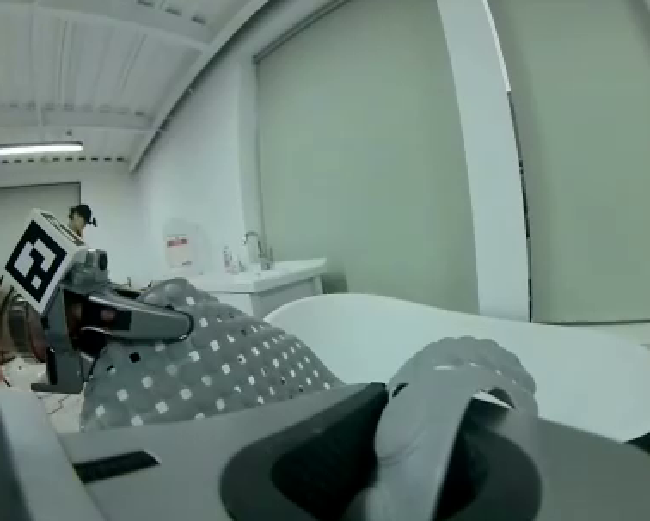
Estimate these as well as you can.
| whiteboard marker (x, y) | No whiteboard marker visible. |
